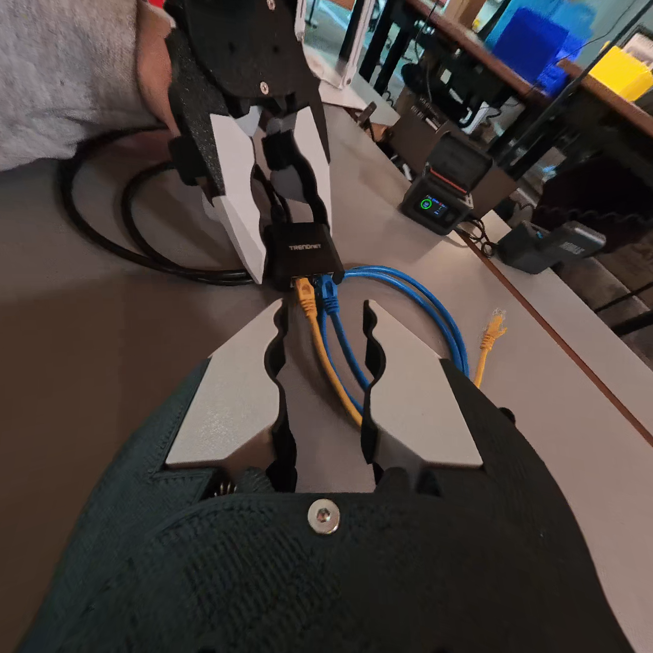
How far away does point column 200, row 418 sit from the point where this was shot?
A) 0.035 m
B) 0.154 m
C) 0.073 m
C) 0.073 m
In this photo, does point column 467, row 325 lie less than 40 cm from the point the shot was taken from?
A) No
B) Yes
B) Yes
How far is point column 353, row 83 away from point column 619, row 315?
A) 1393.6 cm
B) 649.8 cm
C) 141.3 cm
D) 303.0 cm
D) 303.0 cm
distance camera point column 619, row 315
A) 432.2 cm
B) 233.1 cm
B) 233.1 cm
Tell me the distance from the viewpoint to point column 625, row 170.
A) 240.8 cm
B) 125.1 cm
B) 125.1 cm
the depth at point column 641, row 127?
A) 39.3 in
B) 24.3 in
A) 39.3 in
